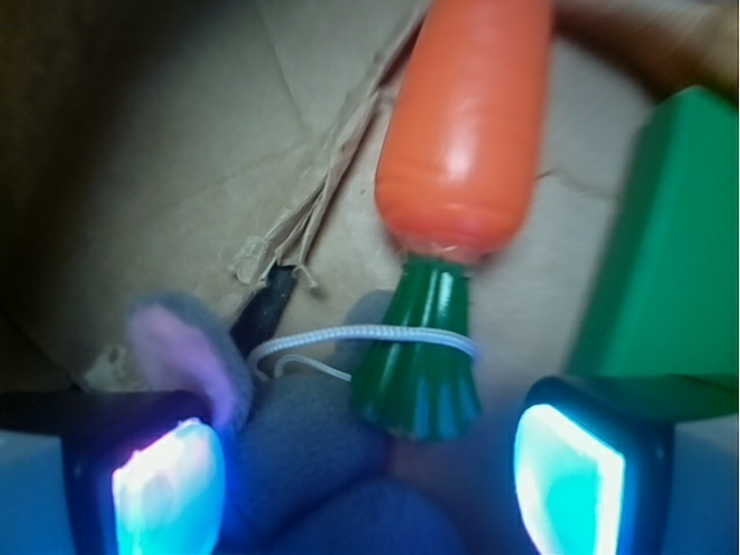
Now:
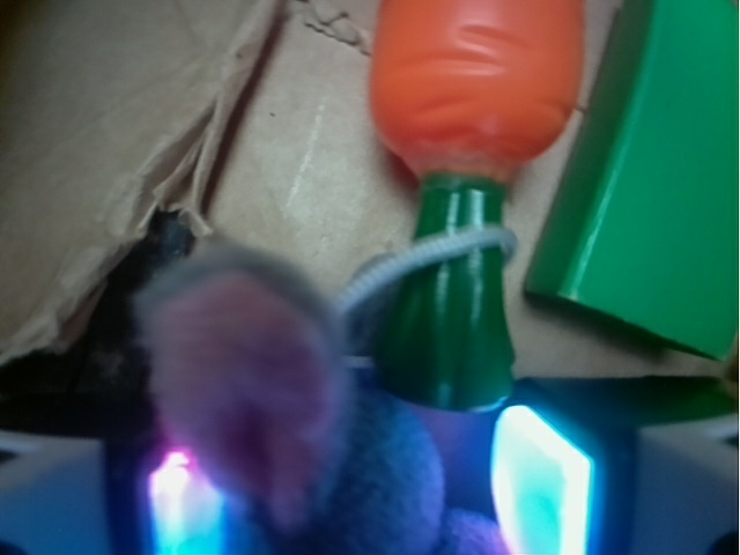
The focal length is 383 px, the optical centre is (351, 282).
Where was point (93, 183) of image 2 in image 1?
[216, 234]
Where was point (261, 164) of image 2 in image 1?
[352, 230]
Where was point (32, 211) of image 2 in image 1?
[163, 250]
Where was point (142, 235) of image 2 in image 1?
[265, 283]
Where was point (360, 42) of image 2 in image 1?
hidden
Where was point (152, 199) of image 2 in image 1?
[272, 256]
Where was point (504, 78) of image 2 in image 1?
moved
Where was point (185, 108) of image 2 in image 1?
[300, 187]
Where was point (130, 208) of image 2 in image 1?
[257, 263]
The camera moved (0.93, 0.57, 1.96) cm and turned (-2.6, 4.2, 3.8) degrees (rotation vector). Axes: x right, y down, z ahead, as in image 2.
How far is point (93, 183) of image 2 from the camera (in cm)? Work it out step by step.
In image 1: (216, 234)
Lens distortion: too large to triangulate
Estimated depth ~ 7.2 cm
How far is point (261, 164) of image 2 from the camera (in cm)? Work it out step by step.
In image 1: (352, 230)
Lens distortion: small
With the camera's turn undone = (352, 230) rotated by (2.6, -4.2, -3.8) degrees = (320, 213)
Parallax in x = 320 - 261 = 59 px
Pixels from centre = 320 - 351 = -31 px
Depth = (focal length * move right - pixels from centre * move ahead) / parallax = (383 * 0.93 - (-31) * 1.96) / 59 = (356.19 - (-60.76)) / 59 = 416.95 / 59 = 7.1 cm
